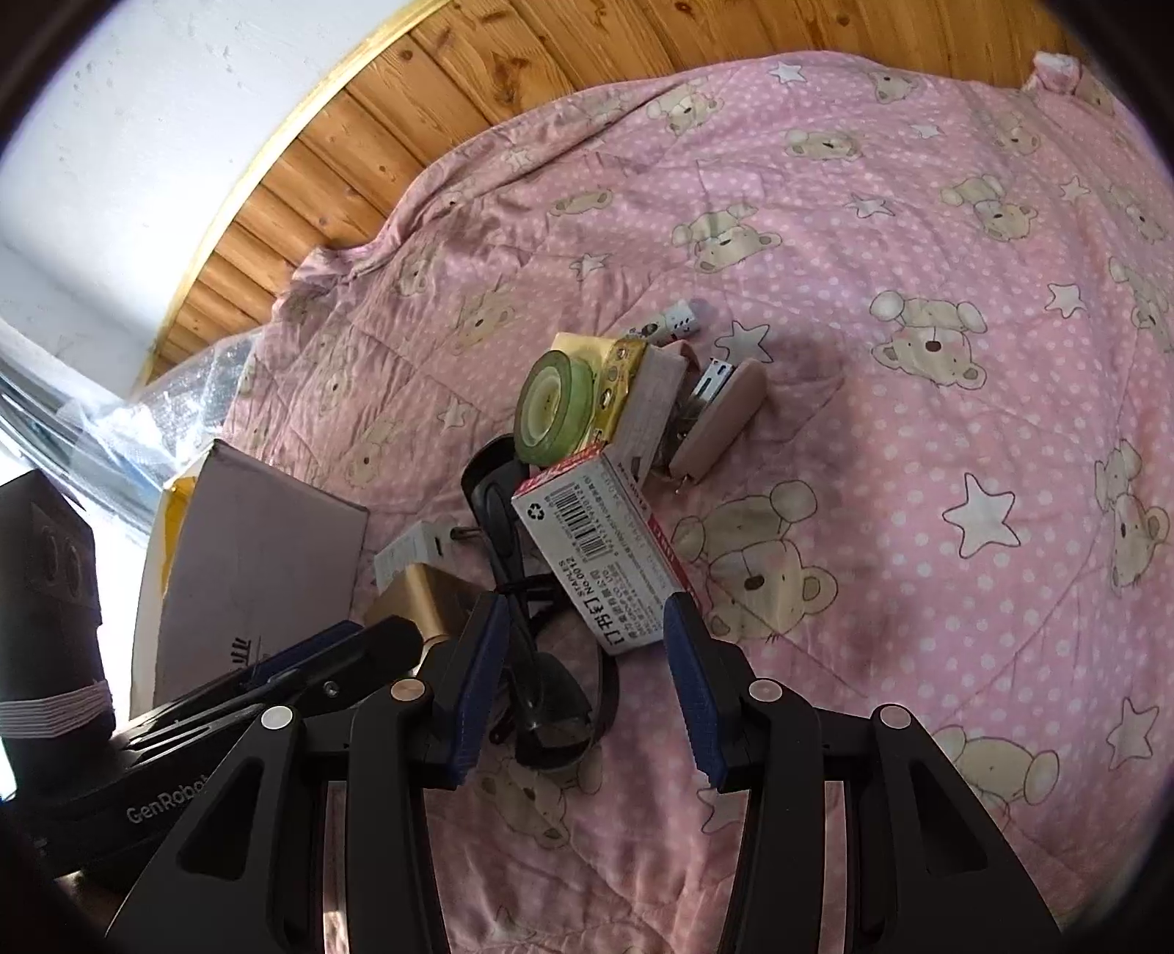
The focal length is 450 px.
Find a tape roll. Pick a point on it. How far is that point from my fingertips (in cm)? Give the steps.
Where the fingertips would meet: pixel (584, 611), depth: about 12.9 cm
Tape roll: pixel (552, 415), depth: about 17.6 cm
Forward = object depth - fingertip depth = 17.6 - 12.9 = 4.7 cm
Right of the fingertips: about -1.2 cm
Down from the fingertips: about -6.4 cm
Distance = sqrt(forward^2 + right^2 + down^2) = sqrt(4.7^2 + (-1.2)^2 + (-6.4)^2) = 8.0 cm
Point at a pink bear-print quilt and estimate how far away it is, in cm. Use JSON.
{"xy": [935, 525], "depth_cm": 12.1}
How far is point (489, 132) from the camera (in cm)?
33.5
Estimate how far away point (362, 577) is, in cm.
26.9
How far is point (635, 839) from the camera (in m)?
0.133
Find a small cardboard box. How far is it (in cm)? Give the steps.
Pixel: (601, 538)
Edges: (559, 581), (657, 521)
Span in pixels = sqrt((657 - 559)^2 + (581 - 521)^2) = 115 px
Real span: about 4.0 cm
Depth = focal length * real span / span in pixels = 450 * 4.0 / 115 = 15.7 cm
